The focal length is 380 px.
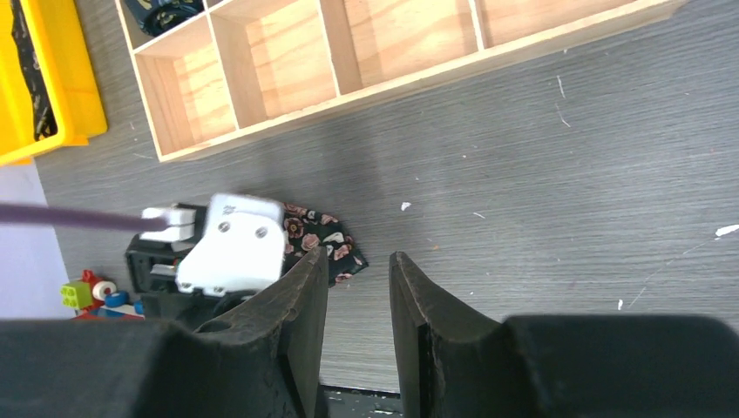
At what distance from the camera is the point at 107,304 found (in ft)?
1.711

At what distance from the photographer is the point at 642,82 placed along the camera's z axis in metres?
0.254

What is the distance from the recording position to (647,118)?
10.11 inches

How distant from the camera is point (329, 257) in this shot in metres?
0.369

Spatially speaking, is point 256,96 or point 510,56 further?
point 256,96

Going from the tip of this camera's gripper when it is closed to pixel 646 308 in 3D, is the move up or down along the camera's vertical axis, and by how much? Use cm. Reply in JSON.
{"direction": "down", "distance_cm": 5.3}

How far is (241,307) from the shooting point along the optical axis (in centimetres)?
8.8

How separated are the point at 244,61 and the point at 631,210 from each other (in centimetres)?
35.5

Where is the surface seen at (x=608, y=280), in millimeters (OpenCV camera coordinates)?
(186, 51, 285)

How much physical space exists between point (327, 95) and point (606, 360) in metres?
0.345

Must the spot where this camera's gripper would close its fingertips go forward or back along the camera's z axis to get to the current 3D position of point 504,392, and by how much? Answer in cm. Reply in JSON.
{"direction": "back", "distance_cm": 11.2}

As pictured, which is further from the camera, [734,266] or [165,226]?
[734,266]

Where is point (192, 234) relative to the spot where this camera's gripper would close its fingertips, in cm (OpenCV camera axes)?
(-9.1, -0.7, 5.5)

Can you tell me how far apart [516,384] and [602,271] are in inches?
11.96

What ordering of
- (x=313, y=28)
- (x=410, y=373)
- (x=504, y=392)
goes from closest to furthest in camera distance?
(x=504, y=392) < (x=410, y=373) < (x=313, y=28)

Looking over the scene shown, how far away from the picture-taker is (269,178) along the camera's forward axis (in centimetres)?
39.9

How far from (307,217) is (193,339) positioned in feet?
1.123

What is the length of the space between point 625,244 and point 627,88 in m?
0.111

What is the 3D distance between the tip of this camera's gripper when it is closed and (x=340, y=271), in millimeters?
227

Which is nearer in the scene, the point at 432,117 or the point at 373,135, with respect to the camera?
the point at 432,117

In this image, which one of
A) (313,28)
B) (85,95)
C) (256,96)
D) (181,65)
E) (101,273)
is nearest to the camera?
(313,28)

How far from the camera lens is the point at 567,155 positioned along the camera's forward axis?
0.281 m

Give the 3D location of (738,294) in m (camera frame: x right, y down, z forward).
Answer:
(0.255, 0.055, 0.255)

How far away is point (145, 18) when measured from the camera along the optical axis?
1.106 feet

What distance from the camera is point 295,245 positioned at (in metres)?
0.387

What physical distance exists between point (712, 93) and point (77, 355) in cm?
33.7

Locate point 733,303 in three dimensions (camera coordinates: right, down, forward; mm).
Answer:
(253, 62, 257)
